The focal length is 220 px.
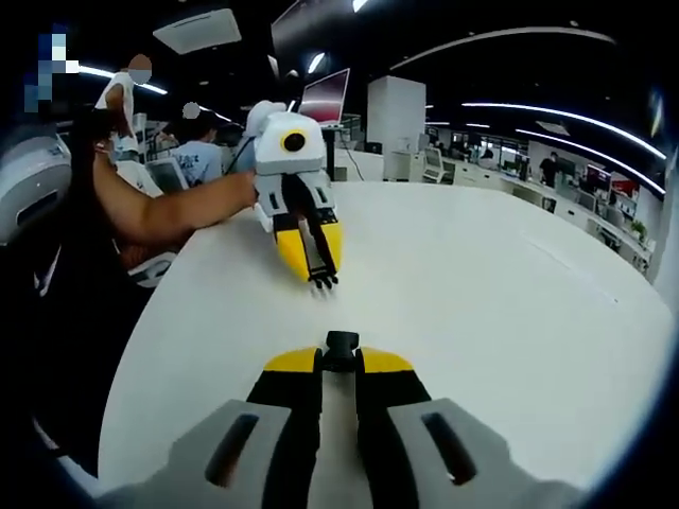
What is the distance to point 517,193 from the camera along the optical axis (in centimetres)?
218.9

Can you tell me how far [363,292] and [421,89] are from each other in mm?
5567

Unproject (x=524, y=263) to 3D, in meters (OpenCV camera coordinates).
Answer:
(0.266, 0.014, 0.238)

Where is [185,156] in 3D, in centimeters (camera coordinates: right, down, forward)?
(-97.3, -61.8, 107.8)

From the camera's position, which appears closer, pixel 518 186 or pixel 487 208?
pixel 487 208

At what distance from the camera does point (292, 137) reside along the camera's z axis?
0.198m

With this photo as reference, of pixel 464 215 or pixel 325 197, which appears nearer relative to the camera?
pixel 325 197

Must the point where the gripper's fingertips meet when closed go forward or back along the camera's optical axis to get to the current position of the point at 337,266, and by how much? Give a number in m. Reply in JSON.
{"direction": "forward", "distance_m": 0.068}

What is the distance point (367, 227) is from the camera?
333 mm

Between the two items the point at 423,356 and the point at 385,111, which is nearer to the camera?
the point at 423,356

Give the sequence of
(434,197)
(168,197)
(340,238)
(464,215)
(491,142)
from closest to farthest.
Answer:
(340,238) < (168,197) < (464,215) < (434,197) < (491,142)

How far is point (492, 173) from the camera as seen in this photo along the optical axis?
6.998ft

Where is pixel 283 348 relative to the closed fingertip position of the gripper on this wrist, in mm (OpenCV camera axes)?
(-48, 9, 12)

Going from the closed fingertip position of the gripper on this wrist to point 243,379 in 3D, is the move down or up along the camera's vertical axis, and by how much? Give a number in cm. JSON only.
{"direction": "down", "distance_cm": 2.3}

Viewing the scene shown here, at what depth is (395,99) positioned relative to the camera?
153.32 inches

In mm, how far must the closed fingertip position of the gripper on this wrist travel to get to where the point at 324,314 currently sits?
50

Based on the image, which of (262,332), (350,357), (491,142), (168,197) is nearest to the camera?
(350,357)

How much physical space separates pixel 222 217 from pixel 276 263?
0.169 meters

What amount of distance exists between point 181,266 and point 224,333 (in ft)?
0.457

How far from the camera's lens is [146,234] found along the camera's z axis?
0.278 meters

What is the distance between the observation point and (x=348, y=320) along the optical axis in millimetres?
166

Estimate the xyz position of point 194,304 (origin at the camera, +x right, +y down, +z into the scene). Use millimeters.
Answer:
(-131, 47, 170)

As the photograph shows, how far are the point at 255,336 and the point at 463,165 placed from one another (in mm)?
3272

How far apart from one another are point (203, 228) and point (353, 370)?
34.1 centimetres

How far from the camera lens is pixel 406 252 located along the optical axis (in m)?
0.263

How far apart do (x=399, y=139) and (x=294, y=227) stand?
4981 mm

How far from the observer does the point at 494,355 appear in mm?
123
